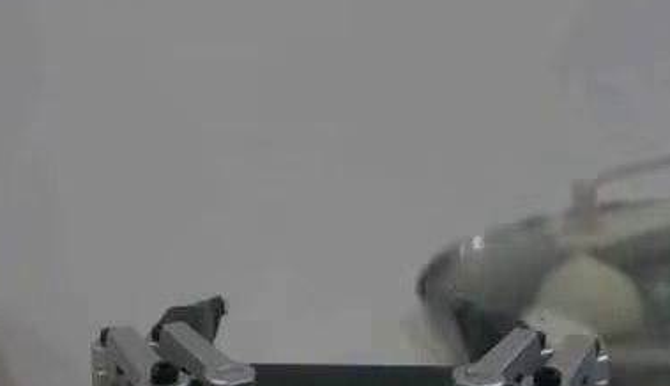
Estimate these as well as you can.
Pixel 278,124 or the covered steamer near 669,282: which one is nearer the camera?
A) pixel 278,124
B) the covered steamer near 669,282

B)

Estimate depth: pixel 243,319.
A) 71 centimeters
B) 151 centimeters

A)

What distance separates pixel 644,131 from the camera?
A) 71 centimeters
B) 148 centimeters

A)

